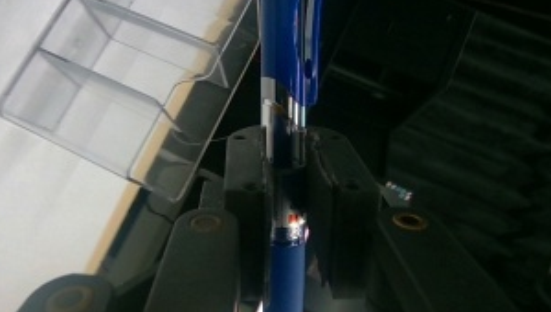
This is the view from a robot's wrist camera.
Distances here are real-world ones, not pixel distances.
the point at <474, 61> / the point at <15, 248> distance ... 2186 mm.
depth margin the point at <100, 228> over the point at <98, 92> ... 192 mm.
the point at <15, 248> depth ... 277 mm.
